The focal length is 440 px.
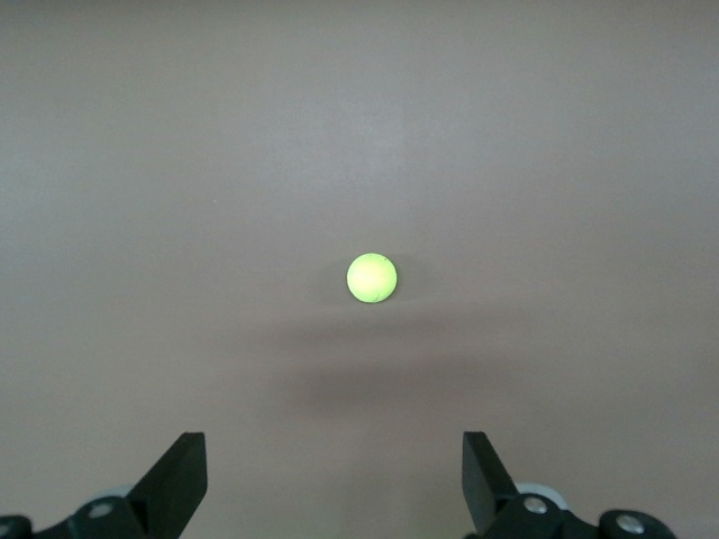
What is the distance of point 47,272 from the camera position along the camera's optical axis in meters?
0.586

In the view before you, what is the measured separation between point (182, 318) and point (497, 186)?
0.453 metres

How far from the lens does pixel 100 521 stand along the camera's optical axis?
100 millimetres

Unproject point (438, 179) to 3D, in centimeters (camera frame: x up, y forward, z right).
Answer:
(12.1, 55.2, 9.6)

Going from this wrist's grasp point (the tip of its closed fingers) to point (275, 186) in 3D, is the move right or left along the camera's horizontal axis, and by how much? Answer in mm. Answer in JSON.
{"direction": "left", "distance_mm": 102}

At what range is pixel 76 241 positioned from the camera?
1.896 feet

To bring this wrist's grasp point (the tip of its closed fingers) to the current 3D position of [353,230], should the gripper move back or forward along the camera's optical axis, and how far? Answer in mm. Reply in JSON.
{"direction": "forward", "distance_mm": 398}

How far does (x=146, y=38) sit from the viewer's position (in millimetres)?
546

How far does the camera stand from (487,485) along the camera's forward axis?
117 mm

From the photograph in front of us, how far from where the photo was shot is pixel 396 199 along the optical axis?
0.554 meters

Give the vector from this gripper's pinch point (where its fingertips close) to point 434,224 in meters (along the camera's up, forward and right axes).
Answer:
(0.127, 0.395, 0.102)

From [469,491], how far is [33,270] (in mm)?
660

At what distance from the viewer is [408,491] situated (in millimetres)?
626

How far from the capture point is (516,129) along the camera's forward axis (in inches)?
21.39

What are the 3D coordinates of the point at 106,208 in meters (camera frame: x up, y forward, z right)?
(0.087, 0.570, -0.339)

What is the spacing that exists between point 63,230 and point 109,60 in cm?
23.0

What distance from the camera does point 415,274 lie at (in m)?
0.574

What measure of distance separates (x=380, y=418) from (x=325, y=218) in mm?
288

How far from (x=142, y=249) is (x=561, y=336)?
1.885 ft

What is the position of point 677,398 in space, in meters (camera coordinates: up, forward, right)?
(-0.170, 0.591, 0.432)

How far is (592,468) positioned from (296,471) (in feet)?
1.388

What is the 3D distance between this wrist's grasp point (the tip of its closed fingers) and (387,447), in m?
0.490
